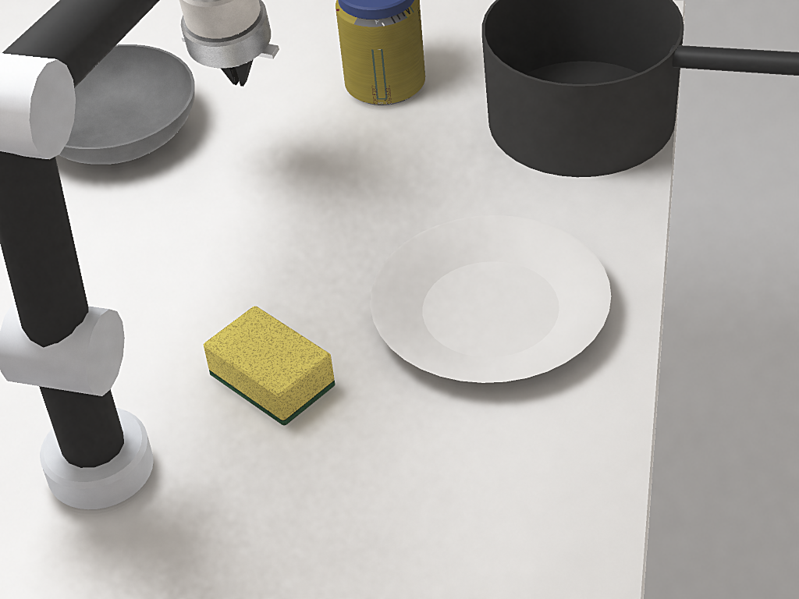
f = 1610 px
Please compare the plate at pixel (490, 299) and the spot at (699, 332) and say which is nearer to the camera. Reply in plain English.
The closer one is the plate at pixel (490, 299).

what depth is the spot at (672, 468) at
Reply in plain English.
2.30 m or so.

How much more depth does the bowl at pixel (129, 105) have than the sponge at pixel (269, 365)? Reply in plain English.
Looks like 0.35 m.

